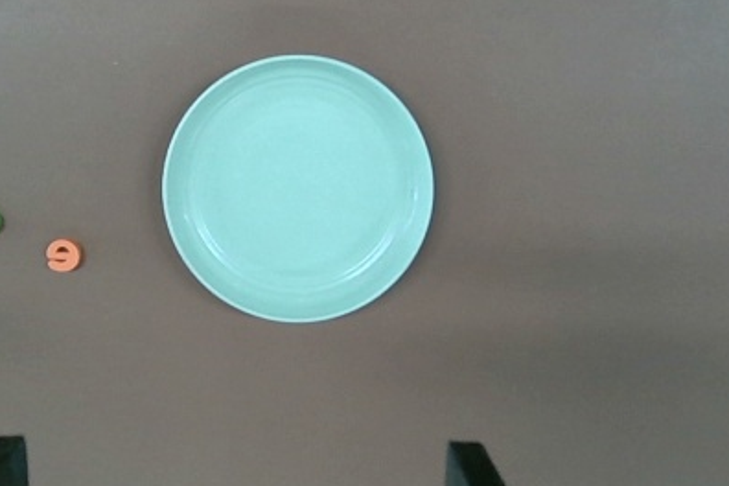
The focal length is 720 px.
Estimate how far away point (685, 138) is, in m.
0.54
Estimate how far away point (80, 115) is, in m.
0.54
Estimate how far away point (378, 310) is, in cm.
56.4
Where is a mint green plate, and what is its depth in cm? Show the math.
Location: (299, 186)
Edge pixels: (161, 189), (433, 189)
Apparent span = 433 − 161 = 272 px
Actual span ≈ 20.0 cm
Distance from the camera = focal length × actual span ÷ apparent span = 720 × 20.0 ÷ 272 = 52.9 cm
